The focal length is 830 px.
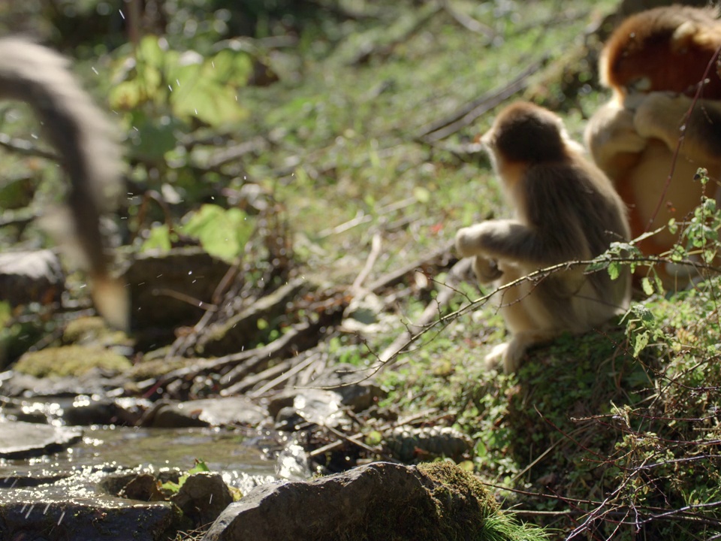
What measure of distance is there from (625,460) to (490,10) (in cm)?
1021

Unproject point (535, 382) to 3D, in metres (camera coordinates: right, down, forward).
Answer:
(0.85, 0.54, 3.97)

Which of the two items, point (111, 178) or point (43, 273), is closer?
point (111, 178)

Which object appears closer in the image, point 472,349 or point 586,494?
point 586,494

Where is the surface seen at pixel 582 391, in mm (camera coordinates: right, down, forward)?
(1022, 558, 3791)

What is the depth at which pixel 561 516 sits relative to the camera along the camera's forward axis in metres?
3.28

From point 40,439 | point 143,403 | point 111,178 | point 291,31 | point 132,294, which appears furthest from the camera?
point 291,31

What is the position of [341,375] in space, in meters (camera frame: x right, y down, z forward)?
(-0.11, 0.59, 4.68)

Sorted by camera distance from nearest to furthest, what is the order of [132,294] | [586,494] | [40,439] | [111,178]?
[111,178]
[586,494]
[40,439]
[132,294]

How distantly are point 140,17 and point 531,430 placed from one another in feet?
37.9

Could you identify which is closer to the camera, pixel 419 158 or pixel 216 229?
pixel 216 229

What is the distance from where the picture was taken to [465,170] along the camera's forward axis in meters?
7.71

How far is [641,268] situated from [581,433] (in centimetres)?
178

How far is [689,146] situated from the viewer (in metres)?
4.72

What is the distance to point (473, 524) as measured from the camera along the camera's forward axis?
3048 millimetres

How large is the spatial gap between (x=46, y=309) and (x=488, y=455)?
431cm

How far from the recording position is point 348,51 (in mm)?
13666

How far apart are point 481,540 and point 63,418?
288 cm

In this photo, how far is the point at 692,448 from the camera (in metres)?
3.12

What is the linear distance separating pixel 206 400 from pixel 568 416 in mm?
2233

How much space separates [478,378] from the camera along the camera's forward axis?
4.30 metres

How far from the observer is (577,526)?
3.13 meters

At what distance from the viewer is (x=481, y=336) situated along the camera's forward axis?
5034 millimetres
